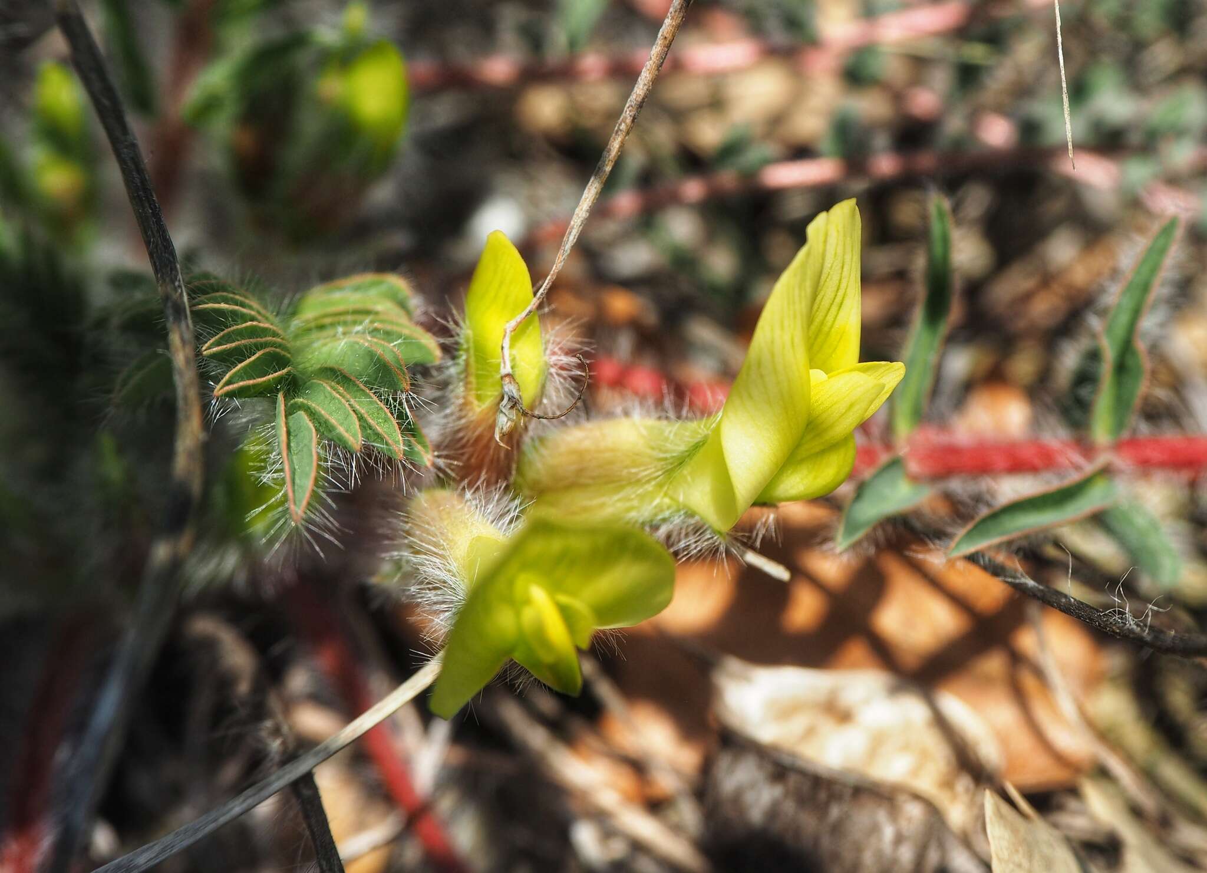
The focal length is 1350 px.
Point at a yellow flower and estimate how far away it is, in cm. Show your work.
Location: (756, 414)
Edges: (560, 512), (857, 328)
Span in pixels = √((857 − 560)² + (512 − 328)²) = 349 px
Real span ≈ 2.0 cm
Depth = focal length × real span ÷ span in pixels = 1350 × 2.0 ÷ 349 = 7.7 cm
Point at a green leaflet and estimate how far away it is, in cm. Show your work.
Location: (927, 326)
Edges: (900, 440), (946, 201)
Span in pixels = √((946 − 900)² + (440 − 201)²) = 243 px
Real span ≈ 1.9 cm
Depth = focal length × real span ÷ span in pixels = 1350 × 1.9 ÷ 243 = 10.6 cm
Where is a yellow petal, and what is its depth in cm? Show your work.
Location: (491, 320)
Edges: (496, 401), (497, 231)
Span in pixels = √((497 − 496)² + (401 − 231)²) = 170 px
Real span ≈ 1.1 cm
Depth = focal length × real span ÷ span in pixels = 1350 × 1.1 ÷ 170 = 8.7 cm
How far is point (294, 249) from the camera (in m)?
0.124
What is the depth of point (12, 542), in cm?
10.8
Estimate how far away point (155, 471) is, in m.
0.109
